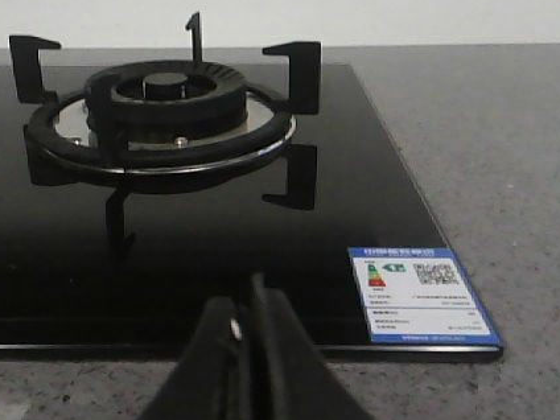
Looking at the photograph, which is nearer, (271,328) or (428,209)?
(271,328)

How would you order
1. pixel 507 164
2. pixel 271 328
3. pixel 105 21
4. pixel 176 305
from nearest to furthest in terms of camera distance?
1. pixel 271 328
2. pixel 176 305
3. pixel 507 164
4. pixel 105 21

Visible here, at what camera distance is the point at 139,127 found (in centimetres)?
39.3

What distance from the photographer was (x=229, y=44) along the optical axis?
701mm

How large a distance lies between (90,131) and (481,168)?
0.816 ft

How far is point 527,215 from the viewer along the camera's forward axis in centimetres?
35.5

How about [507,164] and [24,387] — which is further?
[507,164]

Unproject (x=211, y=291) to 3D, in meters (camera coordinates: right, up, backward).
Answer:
(-0.028, -0.034, -0.273)

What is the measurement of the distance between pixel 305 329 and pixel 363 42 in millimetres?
517

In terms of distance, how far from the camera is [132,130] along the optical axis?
1.293 feet

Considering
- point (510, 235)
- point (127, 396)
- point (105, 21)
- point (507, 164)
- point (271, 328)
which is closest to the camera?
point (271, 328)

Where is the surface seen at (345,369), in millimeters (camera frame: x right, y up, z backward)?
(23, -57, -241)

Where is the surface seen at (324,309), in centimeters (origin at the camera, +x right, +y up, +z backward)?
(1.7, -3.9, -26.3)

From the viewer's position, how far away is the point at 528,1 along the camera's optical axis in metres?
0.701

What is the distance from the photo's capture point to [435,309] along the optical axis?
0.864ft

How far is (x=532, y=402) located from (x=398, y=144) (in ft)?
0.774

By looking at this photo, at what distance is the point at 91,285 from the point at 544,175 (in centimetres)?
27.6

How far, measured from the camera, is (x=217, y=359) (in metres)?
0.086

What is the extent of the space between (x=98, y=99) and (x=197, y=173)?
85 mm

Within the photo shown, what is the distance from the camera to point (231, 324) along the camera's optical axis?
3.83 inches

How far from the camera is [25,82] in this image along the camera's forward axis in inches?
17.84

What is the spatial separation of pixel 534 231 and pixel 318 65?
0.165 metres

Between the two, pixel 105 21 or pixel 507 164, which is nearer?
pixel 507 164
